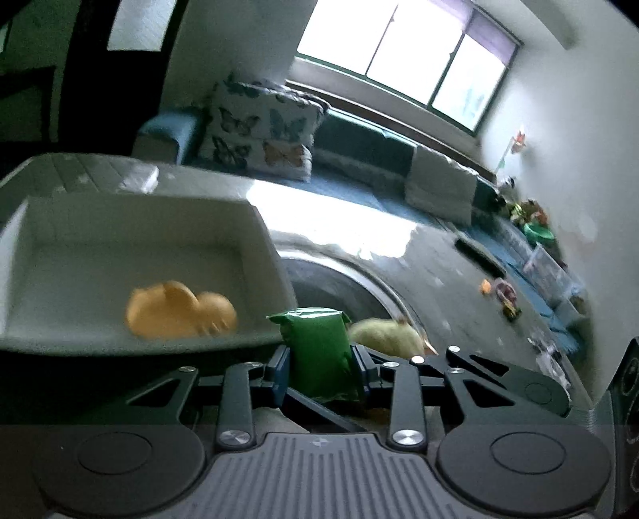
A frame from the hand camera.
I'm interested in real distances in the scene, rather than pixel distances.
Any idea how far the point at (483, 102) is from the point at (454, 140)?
60.8 cm
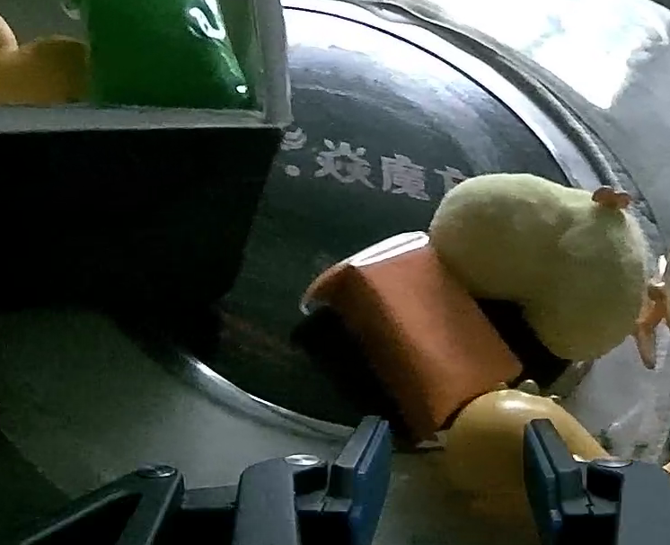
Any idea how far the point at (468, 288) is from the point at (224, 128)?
11.0 cm
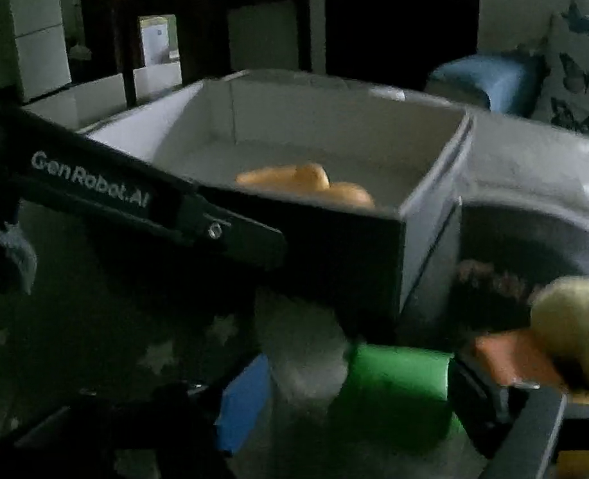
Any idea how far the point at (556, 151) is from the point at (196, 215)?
47.0 cm
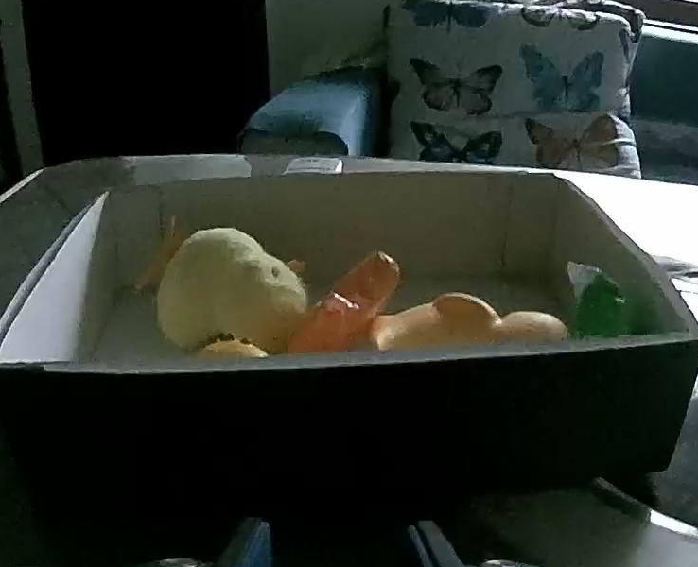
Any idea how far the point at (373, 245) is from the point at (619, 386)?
20.2 cm
